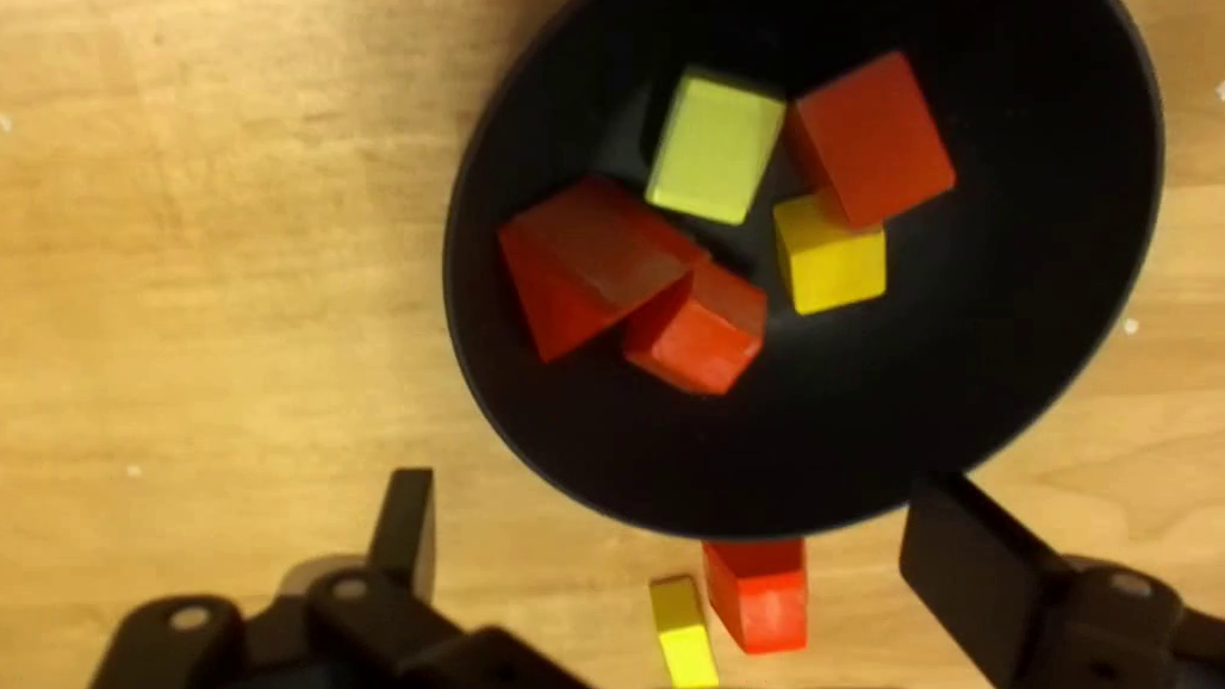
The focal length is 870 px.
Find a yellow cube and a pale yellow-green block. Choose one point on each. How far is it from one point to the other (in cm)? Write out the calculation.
Yellow cube: pixel (832, 264), depth ≈ 25.2 cm
Pale yellow-green block: pixel (717, 149), depth ≈ 23.0 cm
Difference across the image ≈ 4.6 cm
Depth difference = 25.2 - 23.0 = 2.2 cm
Straight-line distance = √(difference across the image² + depth difference²) = √(4.6² + 2.2²) = 5.1 cm
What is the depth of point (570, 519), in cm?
34.2
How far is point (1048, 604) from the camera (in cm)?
12.1
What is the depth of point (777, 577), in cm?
31.9
